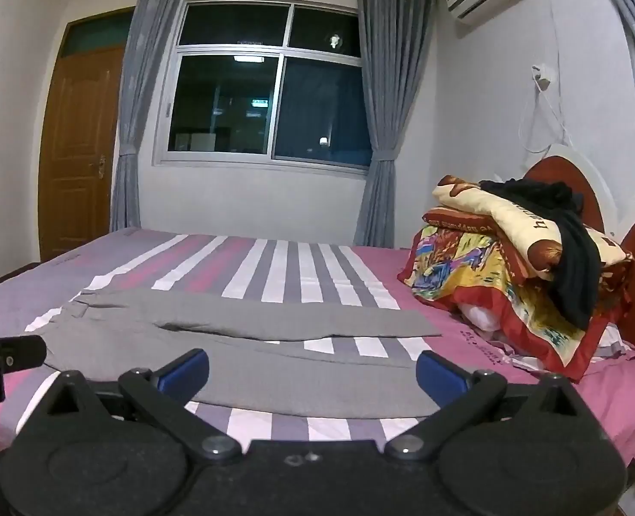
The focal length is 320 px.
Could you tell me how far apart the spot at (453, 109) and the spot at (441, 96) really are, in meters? approx 0.266 meters
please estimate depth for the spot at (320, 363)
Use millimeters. It's about 549 millimeters away.
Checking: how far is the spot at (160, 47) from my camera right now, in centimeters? It's 190.8 centimeters away.
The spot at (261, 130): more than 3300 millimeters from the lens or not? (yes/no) no
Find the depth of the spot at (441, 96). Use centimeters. 223.3 centimeters, roughly.
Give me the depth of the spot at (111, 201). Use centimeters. Looks like 217.4 centimeters.
